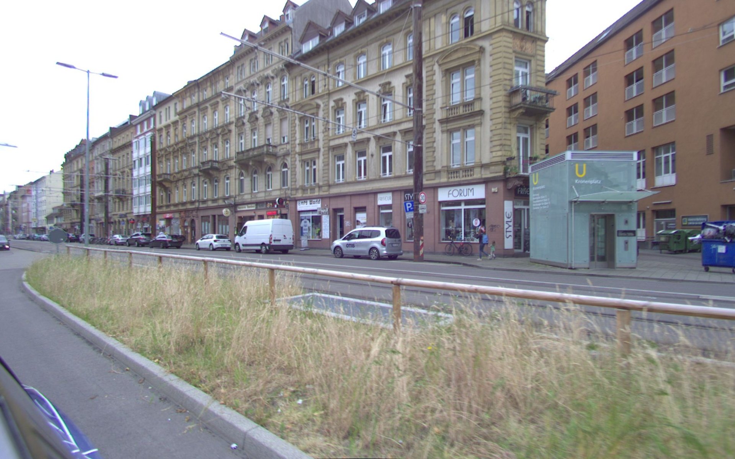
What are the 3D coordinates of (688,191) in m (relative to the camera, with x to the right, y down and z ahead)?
(21.08, -2.32, 24.63)

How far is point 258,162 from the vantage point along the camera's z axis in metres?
35.8

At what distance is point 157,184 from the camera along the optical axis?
5102cm

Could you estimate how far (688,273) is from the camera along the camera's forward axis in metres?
13.2

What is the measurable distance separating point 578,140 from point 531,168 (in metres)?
26.1

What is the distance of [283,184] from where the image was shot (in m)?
34.2

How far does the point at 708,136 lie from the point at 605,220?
14.9 m

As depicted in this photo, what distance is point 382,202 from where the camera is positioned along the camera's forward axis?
25899 millimetres

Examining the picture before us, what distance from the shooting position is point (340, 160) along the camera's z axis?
103 ft

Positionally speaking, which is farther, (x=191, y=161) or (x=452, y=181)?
(x=191, y=161)

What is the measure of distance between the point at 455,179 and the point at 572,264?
894 cm

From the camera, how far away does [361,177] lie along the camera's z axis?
27.6 m

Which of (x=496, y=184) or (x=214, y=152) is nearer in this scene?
(x=496, y=184)

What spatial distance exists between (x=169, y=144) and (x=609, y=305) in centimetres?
5425

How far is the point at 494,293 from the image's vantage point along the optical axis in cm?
870

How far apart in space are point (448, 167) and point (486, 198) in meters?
3.06

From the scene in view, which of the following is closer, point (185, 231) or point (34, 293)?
point (34, 293)

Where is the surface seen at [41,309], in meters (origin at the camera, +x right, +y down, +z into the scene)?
(-6.19, 1.53, 7.38)

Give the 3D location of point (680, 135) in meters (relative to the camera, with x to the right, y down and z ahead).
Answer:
(21.07, -5.96, 25.22)

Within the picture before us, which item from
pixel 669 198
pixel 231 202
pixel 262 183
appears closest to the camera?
pixel 669 198

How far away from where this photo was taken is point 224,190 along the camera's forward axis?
41.1 m

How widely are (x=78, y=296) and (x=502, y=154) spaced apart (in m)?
19.1

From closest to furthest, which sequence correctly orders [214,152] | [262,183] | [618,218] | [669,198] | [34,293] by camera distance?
[34,293], [618,218], [669,198], [262,183], [214,152]
